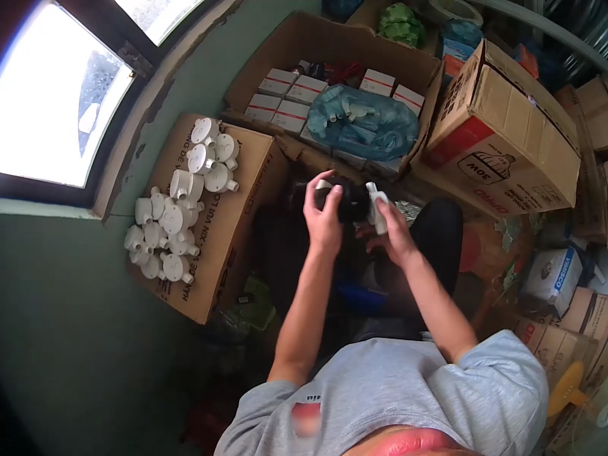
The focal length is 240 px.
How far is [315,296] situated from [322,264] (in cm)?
6.4

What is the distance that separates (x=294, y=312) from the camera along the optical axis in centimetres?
42.7

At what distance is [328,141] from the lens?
746 mm

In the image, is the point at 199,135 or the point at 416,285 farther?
the point at 199,135

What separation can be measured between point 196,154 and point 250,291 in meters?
0.78

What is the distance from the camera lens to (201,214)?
0.52 m

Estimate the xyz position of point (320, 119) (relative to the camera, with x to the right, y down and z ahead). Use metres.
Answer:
(0.047, -0.359, 0.716)

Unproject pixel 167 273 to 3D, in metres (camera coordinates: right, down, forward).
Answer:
(-0.340, 0.108, 0.499)

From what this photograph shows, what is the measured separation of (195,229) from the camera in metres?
0.53

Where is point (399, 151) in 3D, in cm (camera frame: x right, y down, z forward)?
(31.0, -25.5, 70.1)

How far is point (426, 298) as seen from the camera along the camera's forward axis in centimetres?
39.6

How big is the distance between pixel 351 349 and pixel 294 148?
22.18 inches

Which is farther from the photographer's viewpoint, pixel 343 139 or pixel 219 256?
pixel 343 139

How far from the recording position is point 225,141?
48.0 centimetres

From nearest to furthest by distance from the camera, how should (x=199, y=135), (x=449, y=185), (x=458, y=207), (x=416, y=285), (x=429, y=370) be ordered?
(x=429, y=370) < (x=416, y=285) < (x=199, y=135) < (x=458, y=207) < (x=449, y=185)

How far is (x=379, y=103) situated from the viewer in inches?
25.72

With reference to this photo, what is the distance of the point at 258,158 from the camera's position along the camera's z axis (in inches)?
19.51

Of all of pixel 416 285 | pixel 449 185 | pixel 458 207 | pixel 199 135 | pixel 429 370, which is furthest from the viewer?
pixel 449 185

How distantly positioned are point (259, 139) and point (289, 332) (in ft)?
1.35

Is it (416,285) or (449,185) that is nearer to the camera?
(416,285)

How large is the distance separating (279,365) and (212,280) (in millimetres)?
245

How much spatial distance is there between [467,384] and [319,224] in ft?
1.14

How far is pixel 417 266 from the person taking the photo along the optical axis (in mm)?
405
